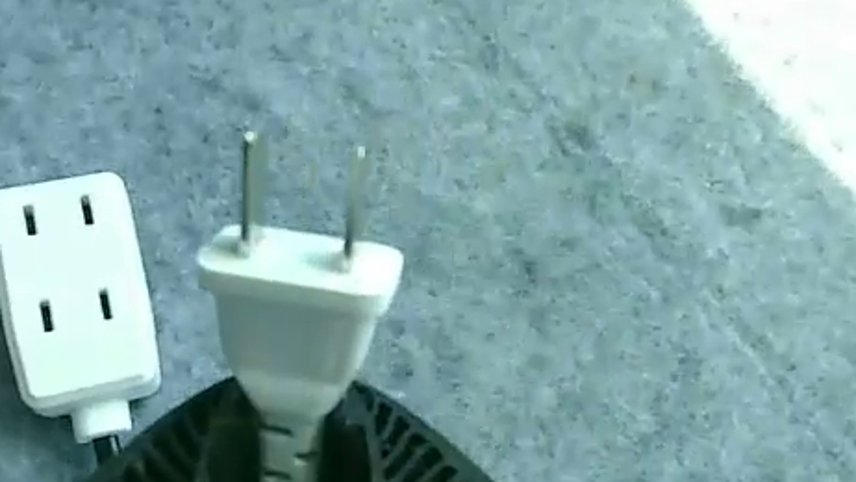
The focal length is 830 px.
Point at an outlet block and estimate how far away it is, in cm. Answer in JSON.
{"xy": [67, 288], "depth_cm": 17.3}
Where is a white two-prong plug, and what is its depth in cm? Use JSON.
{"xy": [297, 295], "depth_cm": 10.0}
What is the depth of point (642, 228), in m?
0.221
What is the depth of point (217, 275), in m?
0.101
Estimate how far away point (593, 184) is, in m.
0.223
